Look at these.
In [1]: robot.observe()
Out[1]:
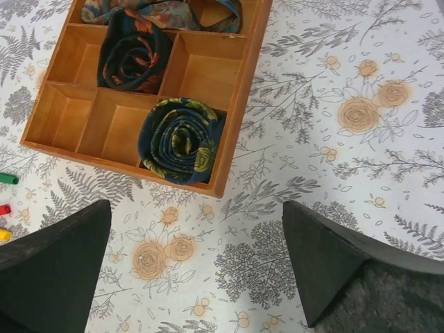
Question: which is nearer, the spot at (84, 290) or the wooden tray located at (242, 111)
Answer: spot at (84, 290)

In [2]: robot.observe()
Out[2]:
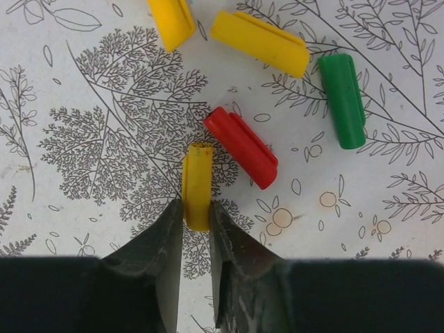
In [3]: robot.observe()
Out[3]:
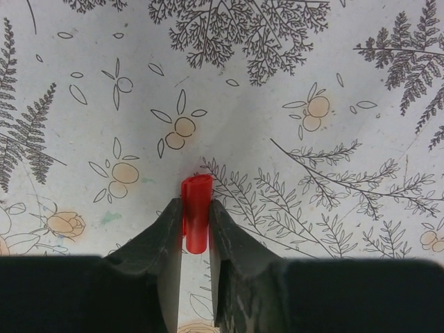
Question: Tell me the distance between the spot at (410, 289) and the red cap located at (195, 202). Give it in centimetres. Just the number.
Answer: 11.3

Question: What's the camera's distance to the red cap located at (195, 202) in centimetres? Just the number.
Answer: 14.2

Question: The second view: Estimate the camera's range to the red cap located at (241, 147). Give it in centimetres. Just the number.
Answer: 13.5

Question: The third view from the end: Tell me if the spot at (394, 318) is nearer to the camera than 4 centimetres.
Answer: no

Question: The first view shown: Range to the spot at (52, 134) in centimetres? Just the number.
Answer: 39.7

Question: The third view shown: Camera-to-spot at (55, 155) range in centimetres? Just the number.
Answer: 13.4

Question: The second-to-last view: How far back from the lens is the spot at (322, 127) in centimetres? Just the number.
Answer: 14.3

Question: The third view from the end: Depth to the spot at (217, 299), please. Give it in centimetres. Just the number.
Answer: 31.5

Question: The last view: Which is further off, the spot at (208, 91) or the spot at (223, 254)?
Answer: spot at (208, 91)

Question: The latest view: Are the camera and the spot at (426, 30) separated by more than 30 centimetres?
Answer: no

